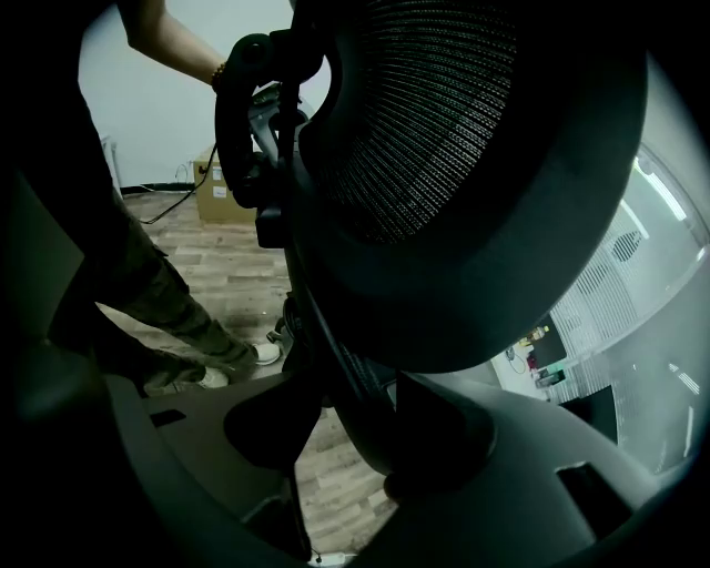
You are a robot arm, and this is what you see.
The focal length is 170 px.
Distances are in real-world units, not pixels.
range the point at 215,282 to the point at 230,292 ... 13.6 cm.
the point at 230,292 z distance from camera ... 97.3 cm.
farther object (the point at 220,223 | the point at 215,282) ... The point at 220,223.
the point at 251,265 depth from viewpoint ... 114.9 cm.
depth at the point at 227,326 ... 86.0 cm.
